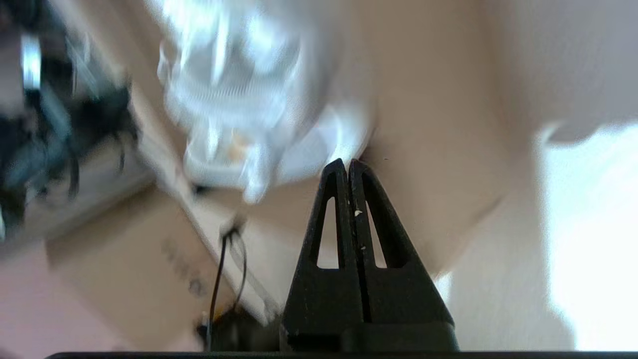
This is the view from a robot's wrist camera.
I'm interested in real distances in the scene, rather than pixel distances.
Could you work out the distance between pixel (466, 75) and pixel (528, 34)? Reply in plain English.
approx 1.5 in

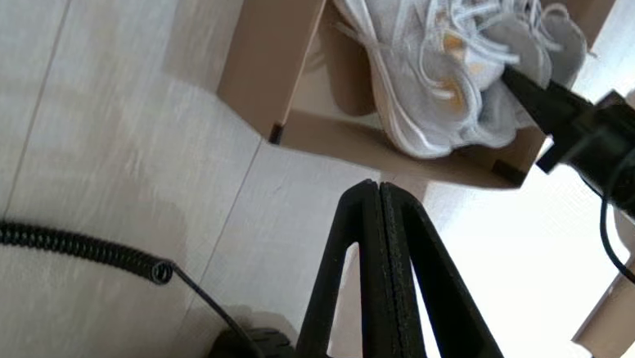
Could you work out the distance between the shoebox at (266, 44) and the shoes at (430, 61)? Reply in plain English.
approx 5.5 in

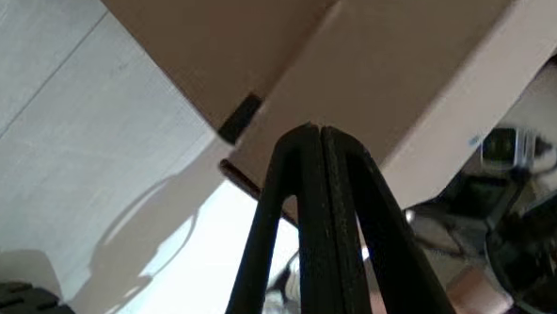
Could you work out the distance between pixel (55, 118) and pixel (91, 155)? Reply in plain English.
approx 2.4 in

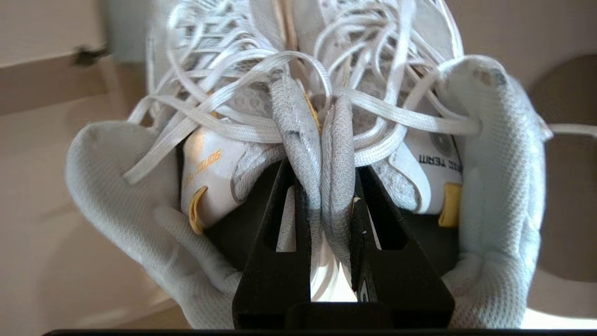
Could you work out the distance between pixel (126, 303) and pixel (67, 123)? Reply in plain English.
approx 9.4 in

